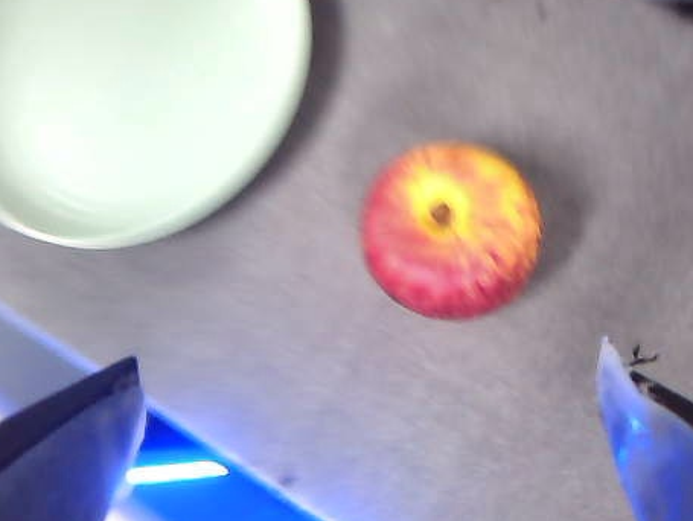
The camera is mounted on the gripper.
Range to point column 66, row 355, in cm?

It's 35.6 cm away.

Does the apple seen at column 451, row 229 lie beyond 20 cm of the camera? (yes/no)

Yes.

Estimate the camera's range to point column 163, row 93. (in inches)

It's 14.4 in away.

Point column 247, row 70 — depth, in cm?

That's 35.1 cm.

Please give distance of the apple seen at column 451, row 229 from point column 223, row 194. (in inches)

It's about 4.8 in.

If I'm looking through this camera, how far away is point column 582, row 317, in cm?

Around 30.1 cm.

